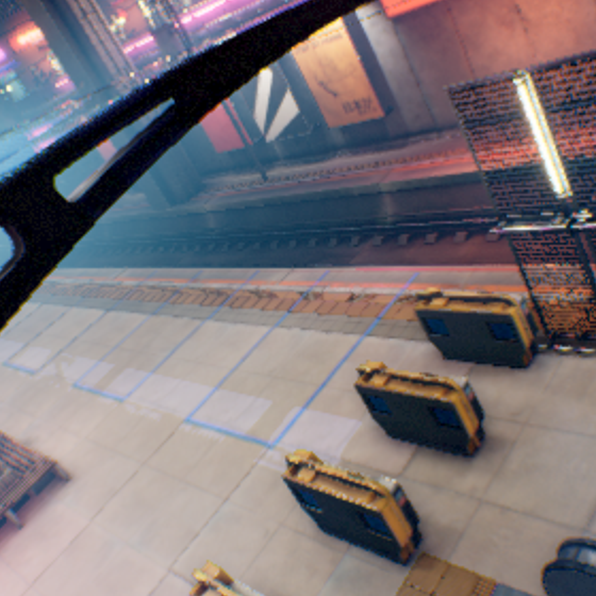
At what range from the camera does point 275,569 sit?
10.7 metres

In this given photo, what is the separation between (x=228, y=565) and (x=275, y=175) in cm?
1891

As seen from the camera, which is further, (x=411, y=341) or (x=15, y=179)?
(x=411, y=341)

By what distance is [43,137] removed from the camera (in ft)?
42.7

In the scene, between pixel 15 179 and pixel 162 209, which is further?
pixel 162 209

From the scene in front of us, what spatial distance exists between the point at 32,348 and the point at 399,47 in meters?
16.3

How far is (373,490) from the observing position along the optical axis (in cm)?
927

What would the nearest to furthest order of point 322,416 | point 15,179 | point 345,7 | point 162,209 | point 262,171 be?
point 15,179 < point 345,7 < point 322,416 < point 262,171 < point 162,209

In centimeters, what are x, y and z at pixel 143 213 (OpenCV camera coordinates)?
(-761, -423, 3312)

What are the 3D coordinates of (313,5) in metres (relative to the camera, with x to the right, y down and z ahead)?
(0.19, -3.59, 8.09)

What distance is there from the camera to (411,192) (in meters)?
21.2

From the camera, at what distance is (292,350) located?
1577 cm

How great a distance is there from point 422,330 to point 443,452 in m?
3.48

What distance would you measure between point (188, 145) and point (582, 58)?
25561 mm

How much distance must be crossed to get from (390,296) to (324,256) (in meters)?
6.76

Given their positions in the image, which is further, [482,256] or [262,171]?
[262,171]

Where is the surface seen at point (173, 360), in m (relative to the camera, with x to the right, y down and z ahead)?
(-3.33, 1.61, 18.21)

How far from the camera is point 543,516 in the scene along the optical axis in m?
9.31

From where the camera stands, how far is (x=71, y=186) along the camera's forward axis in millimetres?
39742

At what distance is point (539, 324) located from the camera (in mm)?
12482

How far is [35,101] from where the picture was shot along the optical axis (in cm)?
3929

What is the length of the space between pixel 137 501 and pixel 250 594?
5.48 m

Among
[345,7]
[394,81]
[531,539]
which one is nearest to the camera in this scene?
[345,7]
